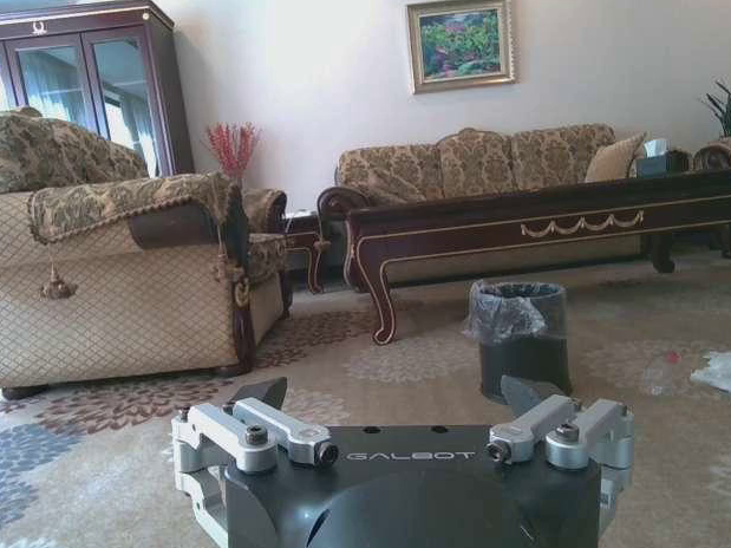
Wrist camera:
Comparing the point at (163, 17) with the point at (358, 403), the nearer to the camera is the point at (358, 403).
Comparing the point at (709, 162) with the point at (384, 41), the nearer to the camera is the point at (709, 162).
Comparing the point at (510, 150) with the point at (275, 227), the nearer to the camera is the point at (275, 227).
